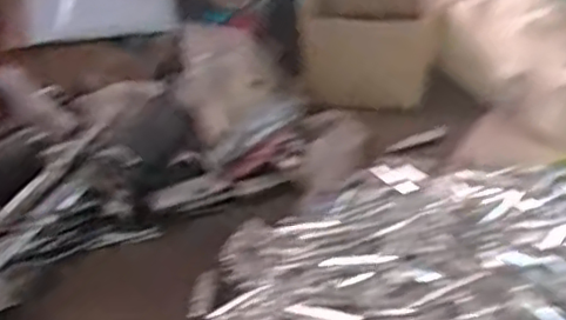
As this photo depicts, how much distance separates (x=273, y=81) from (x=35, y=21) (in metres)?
0.249

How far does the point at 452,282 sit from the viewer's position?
1.507 feet

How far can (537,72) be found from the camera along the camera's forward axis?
702 millimetres

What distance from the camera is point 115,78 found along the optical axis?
0.725 meters

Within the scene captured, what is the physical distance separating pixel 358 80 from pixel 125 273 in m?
0.394

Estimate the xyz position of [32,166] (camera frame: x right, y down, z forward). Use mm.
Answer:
(-230, 6, 653)

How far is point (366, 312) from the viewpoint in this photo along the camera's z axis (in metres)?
0.462

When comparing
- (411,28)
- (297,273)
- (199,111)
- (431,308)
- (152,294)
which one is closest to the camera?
(431,308)

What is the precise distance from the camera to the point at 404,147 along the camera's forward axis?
72.9 cm

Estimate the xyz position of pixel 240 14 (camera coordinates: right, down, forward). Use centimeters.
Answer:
(-5.1, -16.9, 85.6)

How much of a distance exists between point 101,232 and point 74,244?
0.025 metres

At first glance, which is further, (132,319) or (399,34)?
(399,34)

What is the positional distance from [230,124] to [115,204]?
0.431ft

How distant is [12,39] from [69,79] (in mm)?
75

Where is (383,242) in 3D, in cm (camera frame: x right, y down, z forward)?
(7.1, 5.9, 52.1)

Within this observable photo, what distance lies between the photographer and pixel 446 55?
814mm

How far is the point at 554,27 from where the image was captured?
26.81 inches

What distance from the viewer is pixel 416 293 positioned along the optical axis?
46.1 centimetres

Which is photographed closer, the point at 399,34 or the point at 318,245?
the point at 318,245

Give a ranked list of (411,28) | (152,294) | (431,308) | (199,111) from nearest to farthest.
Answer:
1. (431,308)
2. (152,294)
3. (199,111)
4. (411,28)

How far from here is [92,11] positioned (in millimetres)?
750

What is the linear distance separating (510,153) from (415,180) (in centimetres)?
14.4

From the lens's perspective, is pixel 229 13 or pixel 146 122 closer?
pixel 146 122
